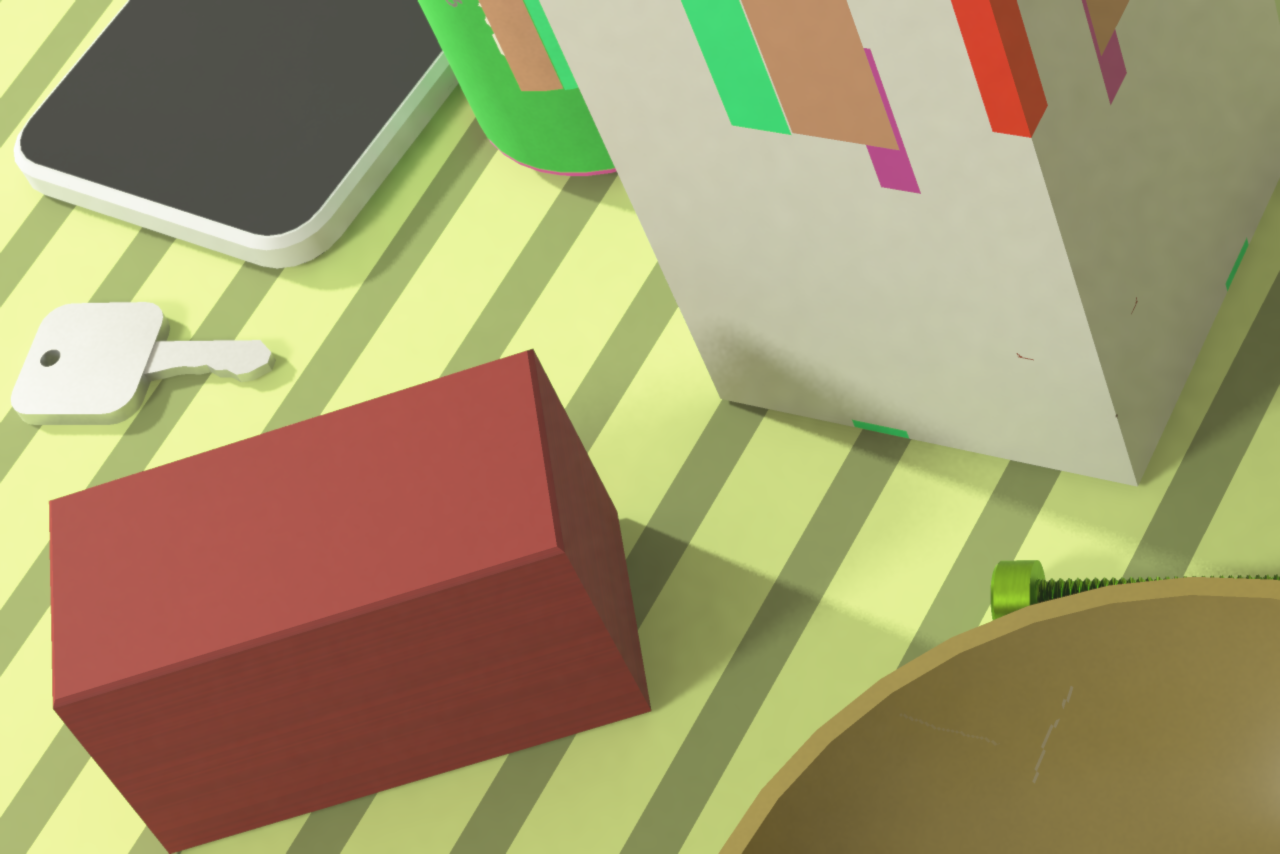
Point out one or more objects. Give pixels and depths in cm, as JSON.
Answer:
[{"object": "block", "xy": [343, 605], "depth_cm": 46.0}]

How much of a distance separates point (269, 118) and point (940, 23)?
0.200 m

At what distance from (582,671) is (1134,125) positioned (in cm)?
11.4

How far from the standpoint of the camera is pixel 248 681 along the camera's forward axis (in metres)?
0.467

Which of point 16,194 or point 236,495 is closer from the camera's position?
point 236,495

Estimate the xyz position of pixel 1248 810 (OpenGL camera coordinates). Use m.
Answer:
(0.083, -0.052, -0.438)

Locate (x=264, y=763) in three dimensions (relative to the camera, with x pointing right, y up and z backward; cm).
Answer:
(-5.7, -5.1, -48.3)

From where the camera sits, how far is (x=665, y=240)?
1.602ft

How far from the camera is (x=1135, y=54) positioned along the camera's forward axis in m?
0.452

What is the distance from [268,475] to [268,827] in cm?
5.7

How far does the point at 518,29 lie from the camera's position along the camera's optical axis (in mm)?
529

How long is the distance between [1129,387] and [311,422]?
0.402ft

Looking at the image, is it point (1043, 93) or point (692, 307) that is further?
point (692, 307)

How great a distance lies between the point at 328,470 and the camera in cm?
47.7

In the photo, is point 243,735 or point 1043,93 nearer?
point 1043,93

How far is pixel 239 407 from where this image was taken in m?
0.553

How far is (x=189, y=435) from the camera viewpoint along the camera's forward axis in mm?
552

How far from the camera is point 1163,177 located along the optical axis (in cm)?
47.0
